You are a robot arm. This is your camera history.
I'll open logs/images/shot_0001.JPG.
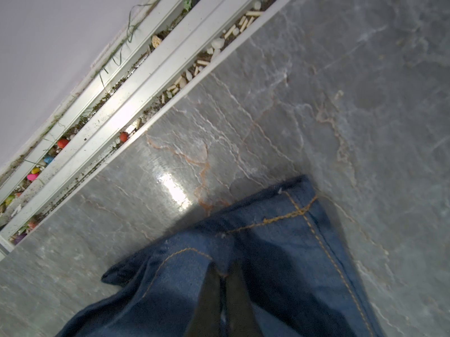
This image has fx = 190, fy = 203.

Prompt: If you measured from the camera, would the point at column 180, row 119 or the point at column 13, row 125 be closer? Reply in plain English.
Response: Comparing how far the point at column 180, row 119 and the point at column 13, row 125 are from the camera, the nearer is the point at column 180, row 119.

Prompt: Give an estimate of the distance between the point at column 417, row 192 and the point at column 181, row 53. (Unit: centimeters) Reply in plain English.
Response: The distance of the point at column 417, row 192 from the point at column 181, row 53 is about 15.6 cm.

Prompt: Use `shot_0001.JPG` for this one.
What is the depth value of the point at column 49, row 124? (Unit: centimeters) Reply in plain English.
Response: As far as I can tell, the point at column 49, row 124 is 17.0 cm from the camera.

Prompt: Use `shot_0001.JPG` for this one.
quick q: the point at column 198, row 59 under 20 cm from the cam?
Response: Yep.

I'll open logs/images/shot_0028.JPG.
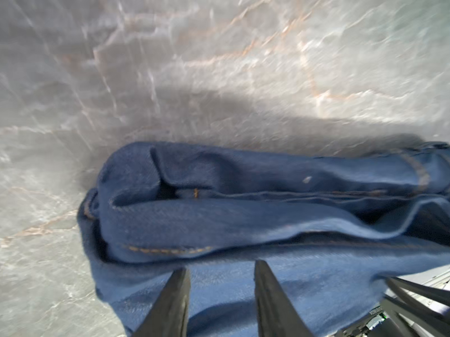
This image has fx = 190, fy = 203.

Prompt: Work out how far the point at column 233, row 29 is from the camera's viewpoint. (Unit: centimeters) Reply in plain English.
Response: The distance between the lens and the point at column 233, row 29 is 10.6 cm.

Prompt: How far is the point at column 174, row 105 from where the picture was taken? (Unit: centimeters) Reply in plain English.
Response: As far as I can tell, the point at column 174, row 105 is 11.0 cm from the camera.

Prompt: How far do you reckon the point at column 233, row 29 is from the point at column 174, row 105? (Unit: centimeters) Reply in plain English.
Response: The distance of the point at column 233, row 29 from the point at column 174, row 105 is about 5.2 cm.

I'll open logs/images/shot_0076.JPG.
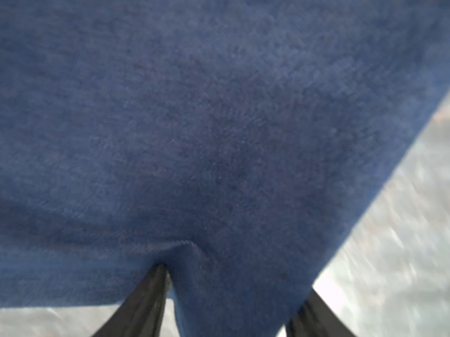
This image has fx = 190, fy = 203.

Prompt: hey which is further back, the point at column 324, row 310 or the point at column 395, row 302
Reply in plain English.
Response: Of the point at column 324, row 310 and the point at column 395, row 302, the one with the larger depth is the point at column 395, row 302.

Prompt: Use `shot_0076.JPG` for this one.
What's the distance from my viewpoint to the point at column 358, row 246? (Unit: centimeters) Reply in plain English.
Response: Measured from the camera, the point at column 358, row 246 is 11.3 cm away.

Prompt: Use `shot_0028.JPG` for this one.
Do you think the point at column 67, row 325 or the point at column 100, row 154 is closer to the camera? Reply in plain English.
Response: Checking the point at column 67, row 325 against the point at column 100, row 154, the one with less depth is the point at column 100, row 154.

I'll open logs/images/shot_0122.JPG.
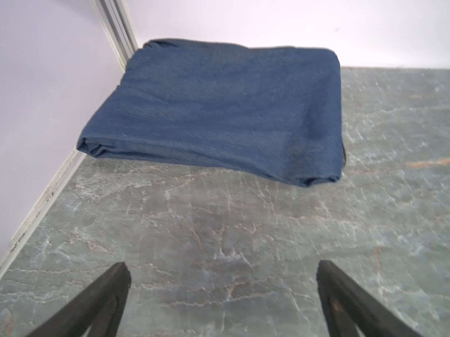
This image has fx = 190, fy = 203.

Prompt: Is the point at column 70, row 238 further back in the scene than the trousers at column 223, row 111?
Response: Nope.

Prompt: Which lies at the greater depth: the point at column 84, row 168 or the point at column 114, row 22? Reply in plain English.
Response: Given the point at column 84, row 168 and the point at column 114, row 22, the farther one from the lens is the point at column 114, row 22.

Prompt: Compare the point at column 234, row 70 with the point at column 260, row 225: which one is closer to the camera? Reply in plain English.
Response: Between the point at column 234, row 70 and the point at column 260, row 225, the one more in the foreground is the point at column 260, row 225.

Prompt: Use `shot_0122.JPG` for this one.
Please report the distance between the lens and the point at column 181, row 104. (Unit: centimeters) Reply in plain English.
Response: The point at column 181, row 104 sits 26.6 cm from the camera.

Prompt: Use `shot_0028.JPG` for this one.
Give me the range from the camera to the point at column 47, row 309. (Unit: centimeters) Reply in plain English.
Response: Along the camera's viewing axis, the point at column 47, row 309 is 13.7 cm out.

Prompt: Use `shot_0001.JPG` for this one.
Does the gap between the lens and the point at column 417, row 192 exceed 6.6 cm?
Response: Yep.

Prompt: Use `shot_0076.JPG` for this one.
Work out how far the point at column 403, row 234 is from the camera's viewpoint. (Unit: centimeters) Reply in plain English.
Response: The camera is separated from the point at column 403, row 234 by 11.3 cm.

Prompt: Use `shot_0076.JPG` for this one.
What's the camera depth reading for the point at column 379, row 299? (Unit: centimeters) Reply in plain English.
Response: The depth of the point at column 379, row 299 is 12.0 cm.

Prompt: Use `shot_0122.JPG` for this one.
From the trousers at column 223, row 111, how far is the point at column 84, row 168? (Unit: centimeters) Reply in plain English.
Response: The distance separating the trousers at column 223, row 111 and the point at column 84, row 168 is roughly 19.9 cm.

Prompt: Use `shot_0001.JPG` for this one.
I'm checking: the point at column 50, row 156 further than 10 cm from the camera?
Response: Yep.

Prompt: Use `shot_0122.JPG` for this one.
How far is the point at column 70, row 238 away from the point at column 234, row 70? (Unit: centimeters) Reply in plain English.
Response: A straight line from the point at column 70, row 238 to the point at column 234, row 70 would be 29.5 cm long.

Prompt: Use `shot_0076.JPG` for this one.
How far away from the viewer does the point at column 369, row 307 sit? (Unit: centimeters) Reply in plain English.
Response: The depth at the point at column 369, row 307 is 12.0 cm.

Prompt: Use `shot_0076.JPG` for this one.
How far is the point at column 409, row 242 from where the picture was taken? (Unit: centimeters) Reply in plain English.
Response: The depth at the point at column 409, row 242 is 11.4 cm.

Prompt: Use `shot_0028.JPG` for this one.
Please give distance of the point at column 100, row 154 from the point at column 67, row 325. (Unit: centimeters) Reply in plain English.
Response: Between the point at column 100, row 154 and the point at column 67, row 325, the distance is 14.4 cm.

